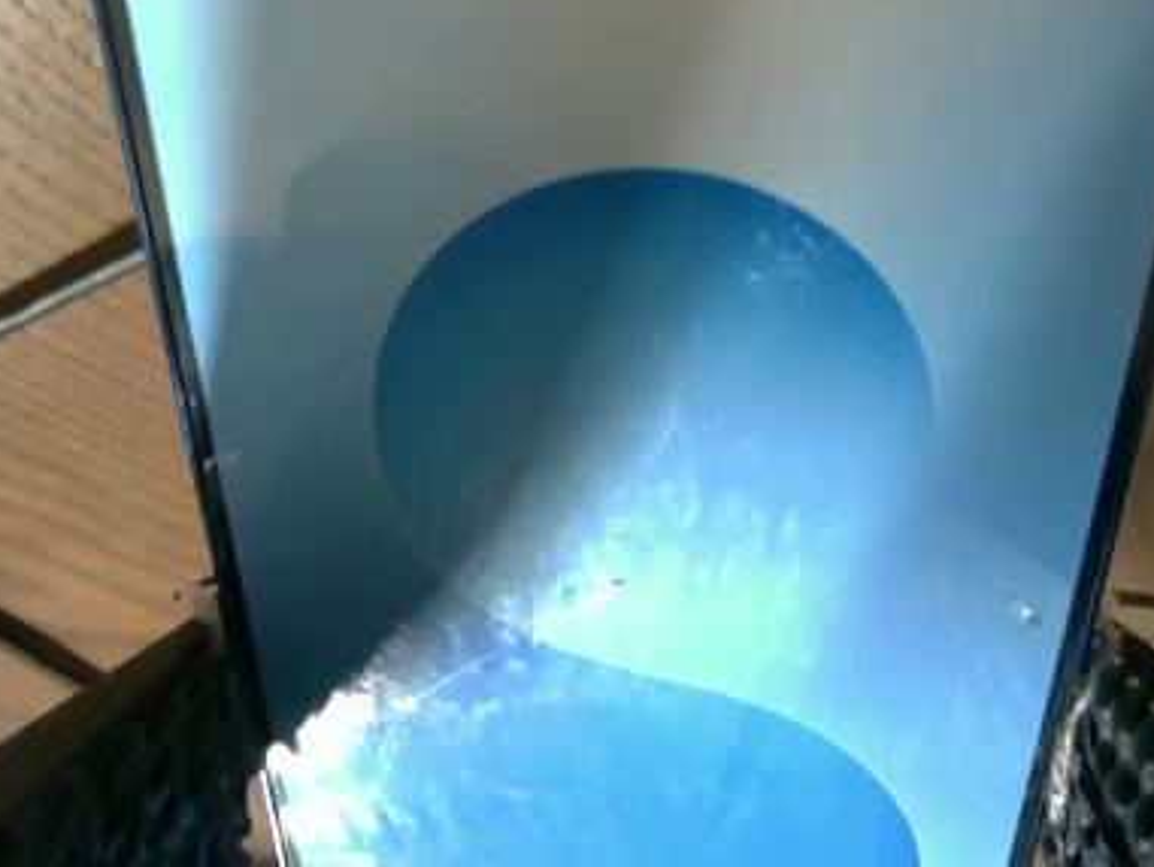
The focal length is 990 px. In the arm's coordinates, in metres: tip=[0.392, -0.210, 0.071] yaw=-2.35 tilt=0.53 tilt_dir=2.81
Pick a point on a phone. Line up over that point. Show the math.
Phone: at (670, 92)
Spot straight below the gripper: (652, 670)
Offset right in the image ≈ 0.006 m
Offset up in the image ≈ 0.054 m
Image right, in the arm's axes = (cos(yaw), sin(yaw)) = (cos(-2.35), sin(-2.35)) = (-0.703, -0.711)
Image up, in the arm's axes = (-sin(yaw), cos(yaw)) = (0.711, -0.703)
Move = offset right * image right + offset up * image up = 0.006 * (-0.703, -0.711) + 0.054 * (0.711, -0.703) = (0.034, -0.042) m
Target = tip + move = (0.392, -0.210) + (0.034, -0.042) = (0.426, -0.252) m
Length of the move = sqrt(0.034^2 + (-0.042)^2) = 0.054 m
Lined up before the move (within 0.02 m)? 0.054 >= 0.02, so no
